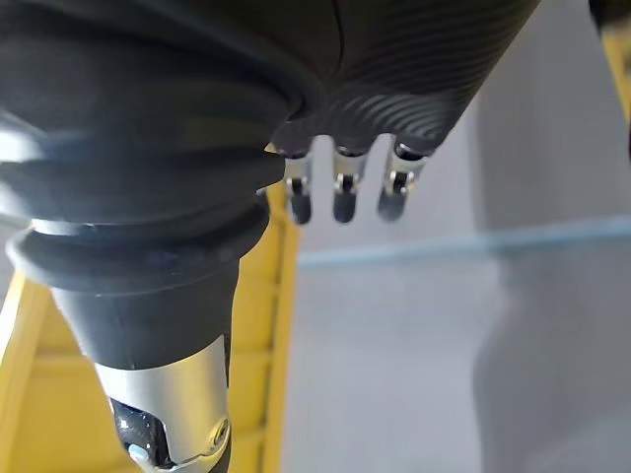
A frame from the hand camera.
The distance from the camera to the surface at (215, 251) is 6.6 centimetres.
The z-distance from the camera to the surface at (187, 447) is 9.5 centimetres.
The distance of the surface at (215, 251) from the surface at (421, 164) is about 9.9 centimetres.
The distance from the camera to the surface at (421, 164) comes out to 12.7 centimetres.
